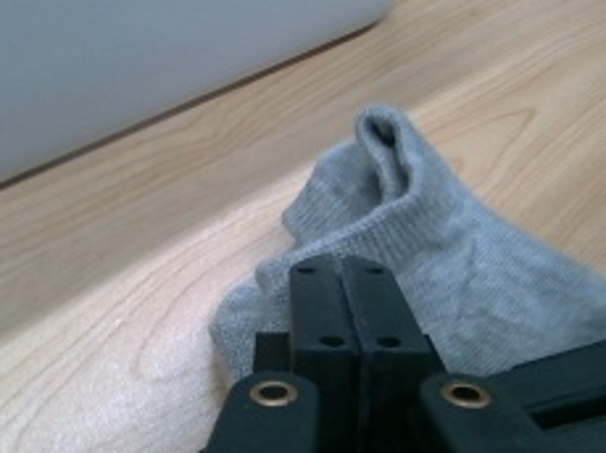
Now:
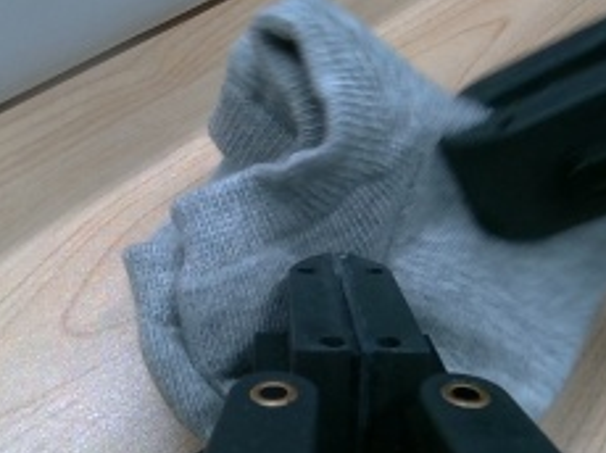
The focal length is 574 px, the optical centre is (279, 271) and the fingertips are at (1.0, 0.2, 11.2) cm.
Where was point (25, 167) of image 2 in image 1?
[95, 214]
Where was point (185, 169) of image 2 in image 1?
[246, 228]
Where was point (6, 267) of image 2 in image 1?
[79, 309]
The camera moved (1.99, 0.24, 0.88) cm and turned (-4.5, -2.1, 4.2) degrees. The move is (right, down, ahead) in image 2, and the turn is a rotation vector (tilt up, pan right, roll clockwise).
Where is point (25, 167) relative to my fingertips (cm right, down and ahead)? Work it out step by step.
Match in image 1: (95, 214)
Lens distortion: small
With the camera's turn undone = (95, 214) rotated by (4.5, 2.1, -4.2) degrees = (111, 182)
Shift in x = 111 − 25 = 86 px
Pixels from centre = 111 − 279 = -168 px
Depth = (focal length × move right − pixels from centre × move ahead) / shift = (574 × 1.99 − (-168) × 0.88) / 86 = (1142.26 − (-147.84)) / 86 = 1290.1 / 86 = 15.0 cm
Right of the camera = (x − centre x) × depth / focal length = (25 − 279) × 15.0 / 574 = -6.6 cm
Down from the camera = (y − centre y) × depth / focal length = (167 − 271) × 15.0 / 574 = -2.7 cm
Offset = (right, down, depth) − fingertips = (-6.6, -2.7, 15.0) − (1.0, 0.2, 11.2) = (-7.6, -2.9, 3.8) cm
Between the fingers? no
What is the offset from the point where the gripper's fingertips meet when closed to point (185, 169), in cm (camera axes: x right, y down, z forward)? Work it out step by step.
Match in image 1: (246, 228)
Lens distortion: small
With the camera's turn undone = (246, 228) rotated by (4.5, 2.1, -4.2) degrees = (262, 184)
Shift in x = 262 − 185 = 77 px
Pixels from centre = 262 − 279 = -17 px
Depth = (focal length × move right − pixels from centre × move ahead) / shift = (574 × 1.99 − (-17) × 0.88) / 77 = (1142.26 − (-14.96)) / 77 = 1157.22 / 77 = 15.0 cm
Right of the camera = (x − centre x) × depth / focal length = (185 − 279) × 15.0 / 574 = -2.5 cm
Down from the camera = (y − centre y) × depth / focal length = (169 − 271) × 15.0 / 574 = -2.7 cm
Offset = (right, down, depth) − fingertips = (-2.5, -2.7, 15.0) − (1.0, 0.2, 11.2) = (-3.5, -2.9, 3.8) cm
Between the fingers? no
